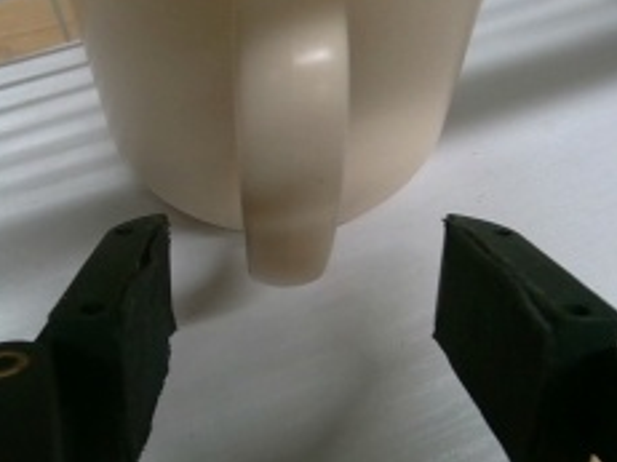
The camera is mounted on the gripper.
- How far does the camera sit from the cream mug at 276,54? A rough figure will do.
- The cream mug at 276,54 sits 6 centimetres from the camera.
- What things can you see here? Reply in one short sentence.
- A cream mug with a handle on a white surface, and two black gripper fingers.
- In terms of depth, which comes first from the camera: the spot at pixel 602,244 or the spot at pixel 313,204?
- In the comparison between the spot at pixel 602,244 and the spot at pixel 313,204, the closer to the camera is the spot at pixel 313,204.
- what is distance between the cream mug at 276,54 and the spot at pixel 158,431
A rough figure will do.
- A straight line from the cream mug at 276,54 to the spot at pixel 158,431 would be 8 centimetres long.
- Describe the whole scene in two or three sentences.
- A cream mug stands on a white surface with its handle facing the camera. Two black gripper fingers reach in from the lower left and right, open on either side of the handle. Soft shadows and stripes of light fall across the surface, and a bit of something brown shows in the top left corner.
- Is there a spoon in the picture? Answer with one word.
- No
